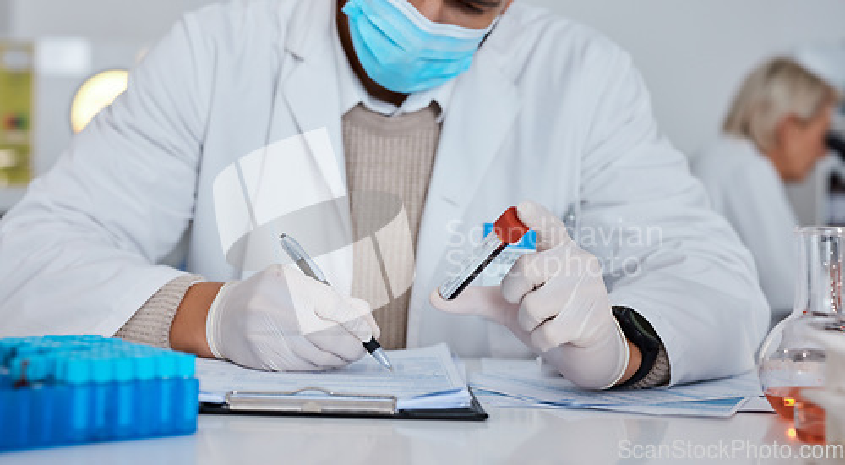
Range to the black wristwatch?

approx. 112.7 cm

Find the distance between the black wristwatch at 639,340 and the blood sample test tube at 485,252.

approx. 18.7 cm

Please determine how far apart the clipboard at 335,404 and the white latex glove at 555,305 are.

approx. 20.7 cm

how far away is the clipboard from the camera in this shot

approx. 95.4 cm

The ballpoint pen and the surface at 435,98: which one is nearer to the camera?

the ballpoint pen

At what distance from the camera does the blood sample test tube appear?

approx. 102.4 cm

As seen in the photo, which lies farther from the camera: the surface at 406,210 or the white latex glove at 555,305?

the surface at 406,210

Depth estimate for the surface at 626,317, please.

approx. 115.0 cm

